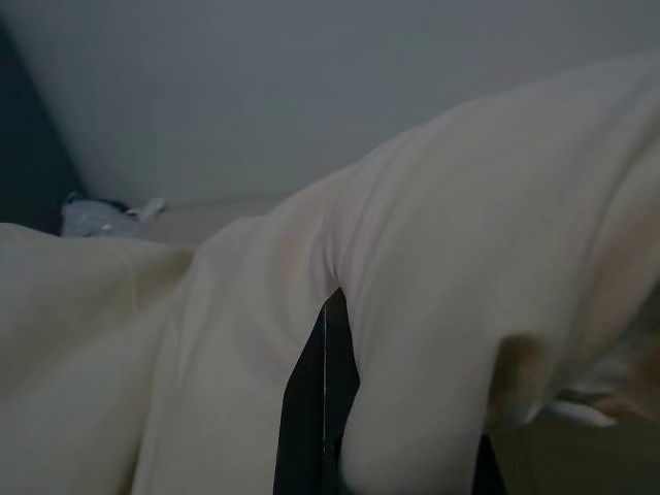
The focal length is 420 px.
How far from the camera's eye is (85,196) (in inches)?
38.54

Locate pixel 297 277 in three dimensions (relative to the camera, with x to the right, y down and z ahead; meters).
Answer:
(-0.010, 0.010, 0.123)

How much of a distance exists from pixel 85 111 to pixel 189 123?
0.24 metres

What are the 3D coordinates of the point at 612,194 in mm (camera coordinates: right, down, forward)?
(45, -8, 66)

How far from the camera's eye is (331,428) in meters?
0.07

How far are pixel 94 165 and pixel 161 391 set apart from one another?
993 mm

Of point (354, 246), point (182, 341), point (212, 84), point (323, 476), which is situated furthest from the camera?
point (212, 84)

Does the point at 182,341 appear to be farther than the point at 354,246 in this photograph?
Yes

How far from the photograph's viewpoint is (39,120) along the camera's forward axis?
0.89 m

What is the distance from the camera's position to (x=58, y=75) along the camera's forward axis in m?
0.87

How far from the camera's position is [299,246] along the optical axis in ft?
0.43

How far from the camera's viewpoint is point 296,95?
0.81 meters

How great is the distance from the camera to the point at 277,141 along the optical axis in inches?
33.09

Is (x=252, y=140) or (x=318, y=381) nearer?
(x=318, y=381)

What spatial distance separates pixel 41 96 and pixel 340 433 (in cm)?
109.3

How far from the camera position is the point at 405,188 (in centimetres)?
8.7

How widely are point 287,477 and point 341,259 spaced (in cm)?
4.5

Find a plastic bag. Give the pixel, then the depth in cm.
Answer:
(97,218), 90.4 cm
